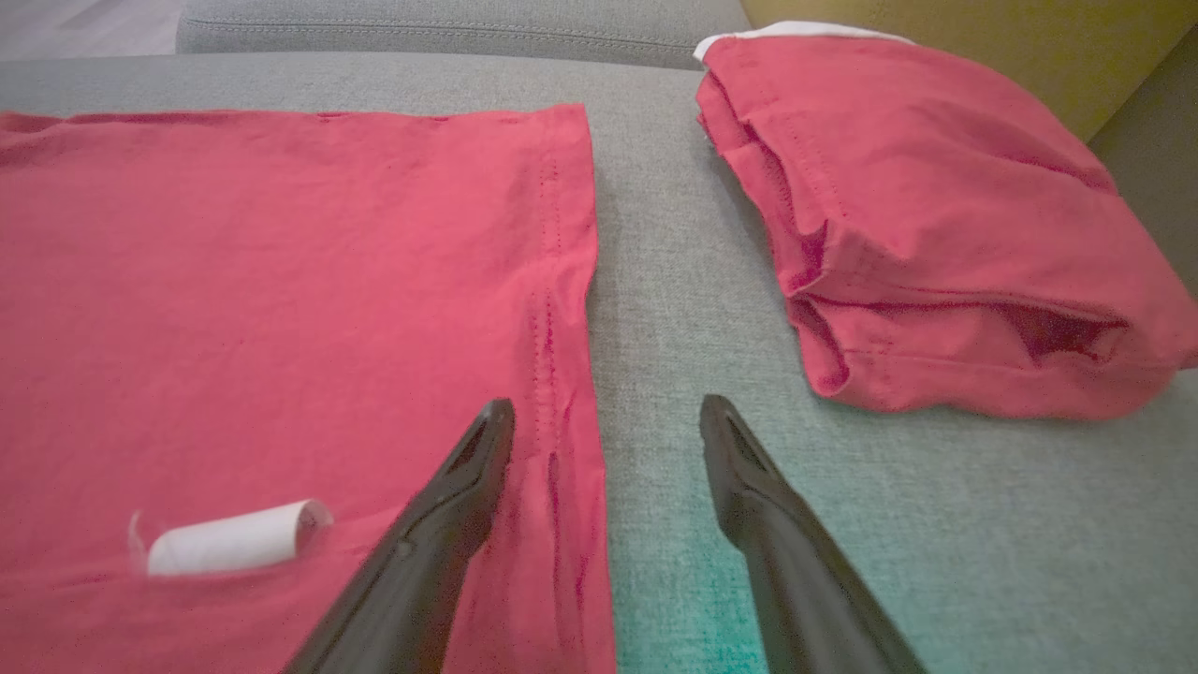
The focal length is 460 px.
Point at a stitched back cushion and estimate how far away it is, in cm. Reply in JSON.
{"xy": [421, 32], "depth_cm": 37.3}
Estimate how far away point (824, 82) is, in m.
0.165
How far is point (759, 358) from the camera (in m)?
0.136
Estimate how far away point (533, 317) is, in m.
0.126
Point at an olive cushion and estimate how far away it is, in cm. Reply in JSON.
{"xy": [1029, 37], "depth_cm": 34.7}
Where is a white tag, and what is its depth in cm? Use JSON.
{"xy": [233, 542], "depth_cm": 8.4}
